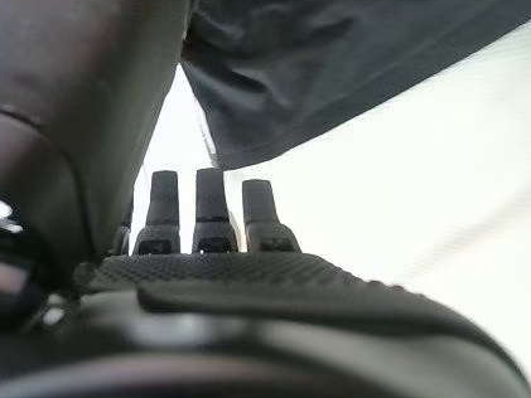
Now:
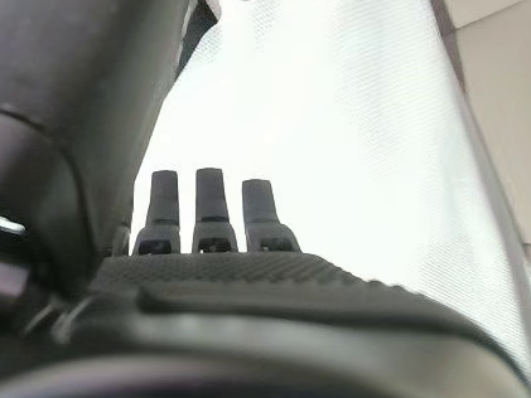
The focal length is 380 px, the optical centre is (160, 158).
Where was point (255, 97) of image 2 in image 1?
out of view
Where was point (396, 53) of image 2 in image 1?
out of view
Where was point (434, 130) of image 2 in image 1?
out of view
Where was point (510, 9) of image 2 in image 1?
out of view
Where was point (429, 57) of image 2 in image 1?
out of view
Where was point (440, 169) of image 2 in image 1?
out of view
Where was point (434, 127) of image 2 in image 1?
out of view
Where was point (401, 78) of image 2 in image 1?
out of view
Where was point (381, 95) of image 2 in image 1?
out of view
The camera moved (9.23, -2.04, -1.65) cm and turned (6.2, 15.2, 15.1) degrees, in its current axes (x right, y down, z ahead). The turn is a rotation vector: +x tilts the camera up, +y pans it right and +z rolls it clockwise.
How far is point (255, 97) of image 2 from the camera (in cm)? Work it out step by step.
In image 1: out of view, so can't triangulate
Depth by eye: about 33.6 cm
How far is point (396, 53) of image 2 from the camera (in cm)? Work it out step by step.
In image 1: out of view, so can't triangulate
Depth by eye: about 34.1 cm
